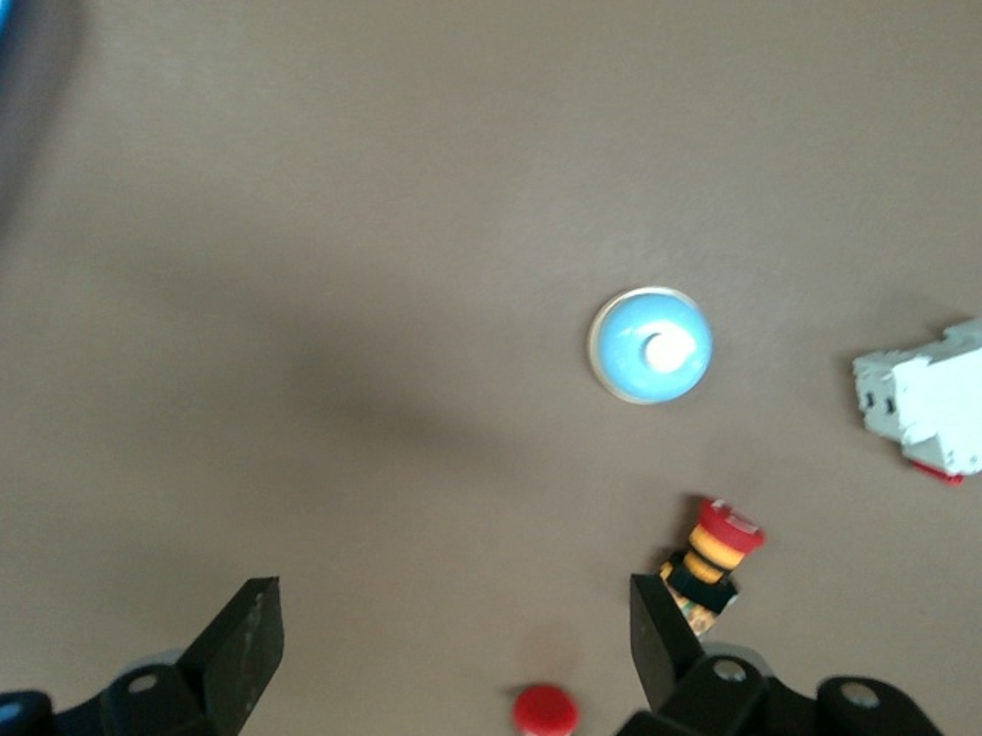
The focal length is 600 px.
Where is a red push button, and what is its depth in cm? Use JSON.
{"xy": [545, 709], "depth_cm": 34.2}
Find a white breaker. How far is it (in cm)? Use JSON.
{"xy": [924, 402], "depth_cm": 29.9}
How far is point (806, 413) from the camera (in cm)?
33.5
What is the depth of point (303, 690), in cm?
36.2
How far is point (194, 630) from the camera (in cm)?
35.8
